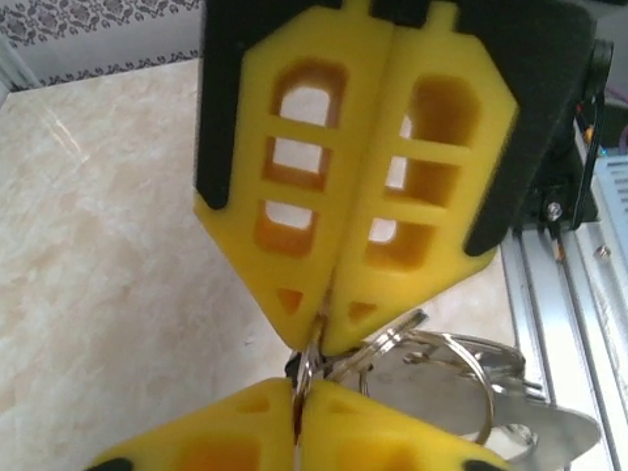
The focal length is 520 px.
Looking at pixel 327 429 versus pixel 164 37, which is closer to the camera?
pixel 327 429

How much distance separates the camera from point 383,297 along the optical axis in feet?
0.300

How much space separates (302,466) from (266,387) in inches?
0.89

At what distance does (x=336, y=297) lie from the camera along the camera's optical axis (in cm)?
9.2

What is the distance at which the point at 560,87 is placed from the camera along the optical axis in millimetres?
73

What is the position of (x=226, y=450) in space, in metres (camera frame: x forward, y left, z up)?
(0.074, 0.012, -0.031)

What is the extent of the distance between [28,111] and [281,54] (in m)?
0.835

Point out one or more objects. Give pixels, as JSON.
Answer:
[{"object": "thin metal strip", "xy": [305, 369]}, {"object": "keyring", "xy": [538, 435]}]

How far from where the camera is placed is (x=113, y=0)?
0.746 m

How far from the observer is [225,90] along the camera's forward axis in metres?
0.074

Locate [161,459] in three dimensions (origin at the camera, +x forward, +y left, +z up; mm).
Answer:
(65, 19, -28)

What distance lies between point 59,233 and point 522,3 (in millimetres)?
613

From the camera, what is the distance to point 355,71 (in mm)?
73

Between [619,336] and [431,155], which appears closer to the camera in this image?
[431,155]

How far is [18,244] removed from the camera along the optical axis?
59.3 centimetres

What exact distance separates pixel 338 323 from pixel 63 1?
33.44 inches

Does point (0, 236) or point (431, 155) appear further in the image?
point (0, 236)

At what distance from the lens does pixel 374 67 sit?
0.239 ft
